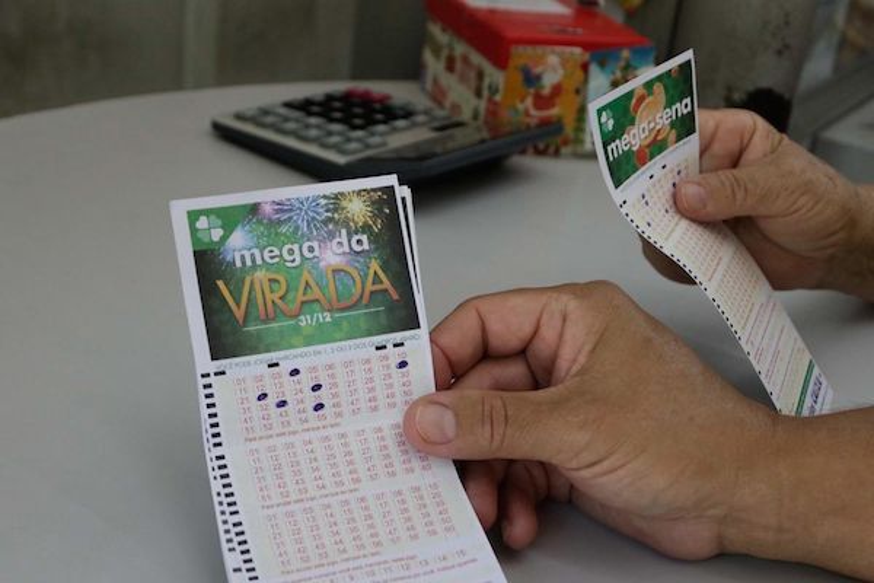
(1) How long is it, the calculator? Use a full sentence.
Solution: A ruler laid along the calculator would read about 7.3 inches.
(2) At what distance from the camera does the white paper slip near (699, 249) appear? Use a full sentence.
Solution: The camera's distance to the white paper slip near (699, 249) comes out to 30.5 inches.
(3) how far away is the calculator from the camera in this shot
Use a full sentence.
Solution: The calculator is at a depth of 38.1 inches.
